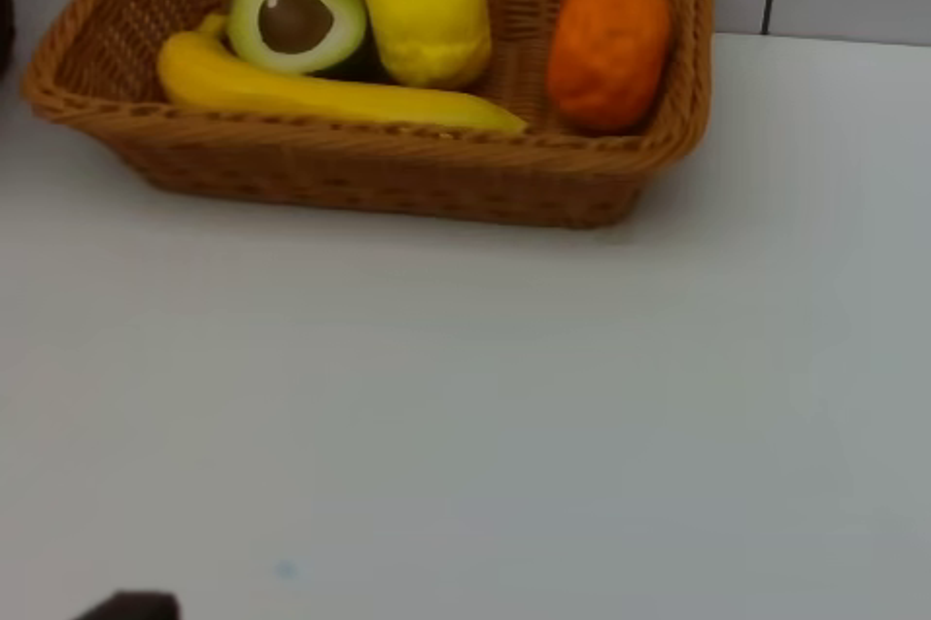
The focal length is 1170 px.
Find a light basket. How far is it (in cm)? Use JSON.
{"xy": [372, 179], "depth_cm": 52.7}
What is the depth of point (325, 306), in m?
0.52
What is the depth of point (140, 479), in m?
0.45
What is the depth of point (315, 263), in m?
0.54
